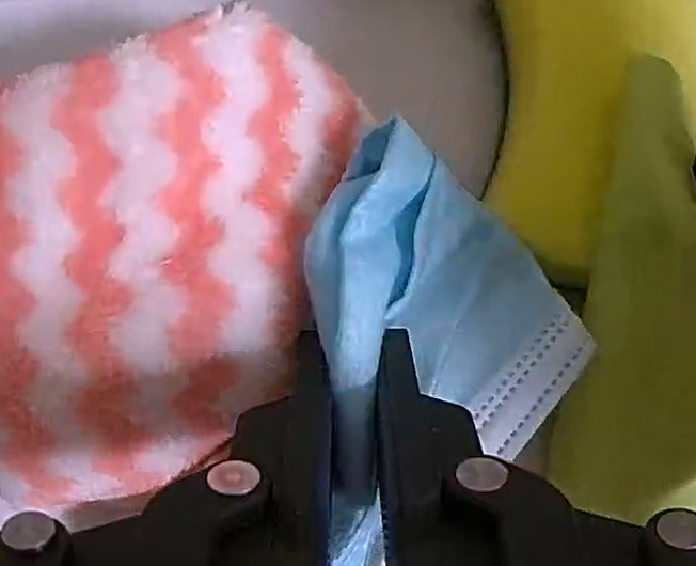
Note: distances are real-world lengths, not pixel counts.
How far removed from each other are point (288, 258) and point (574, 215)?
0.244ft

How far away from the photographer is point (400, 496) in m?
0.08

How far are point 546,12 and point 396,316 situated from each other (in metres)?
0.10

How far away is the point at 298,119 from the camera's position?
0.392 feet

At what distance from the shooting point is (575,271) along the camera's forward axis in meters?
0.15

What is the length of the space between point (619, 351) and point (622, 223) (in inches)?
1.23

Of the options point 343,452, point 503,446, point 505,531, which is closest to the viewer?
point 505,531

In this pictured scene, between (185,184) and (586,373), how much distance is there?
10.5cm

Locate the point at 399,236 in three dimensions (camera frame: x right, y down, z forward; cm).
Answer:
(0.9, -0.8, 11.9)

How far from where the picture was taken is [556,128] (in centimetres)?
15.6

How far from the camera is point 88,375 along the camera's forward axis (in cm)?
11.1

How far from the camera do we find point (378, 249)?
4.60 inches

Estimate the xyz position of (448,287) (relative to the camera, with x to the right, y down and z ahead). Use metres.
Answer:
(0.020, 0.001, 0.128)

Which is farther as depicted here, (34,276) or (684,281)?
(684,281)

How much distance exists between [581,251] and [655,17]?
79 mm

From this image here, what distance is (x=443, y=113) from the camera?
0.18 m

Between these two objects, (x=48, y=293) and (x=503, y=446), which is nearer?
(x=48, y=293)

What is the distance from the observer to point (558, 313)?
14.4 cm

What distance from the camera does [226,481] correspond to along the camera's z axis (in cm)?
8.1

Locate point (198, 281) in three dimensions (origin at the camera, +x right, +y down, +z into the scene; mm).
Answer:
(-26, 0, 114)

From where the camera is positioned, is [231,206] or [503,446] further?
[503,446]

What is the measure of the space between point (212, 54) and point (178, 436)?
70 mm

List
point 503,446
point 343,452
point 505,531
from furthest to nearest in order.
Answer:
point 503,446
point 343,452
point 505,531
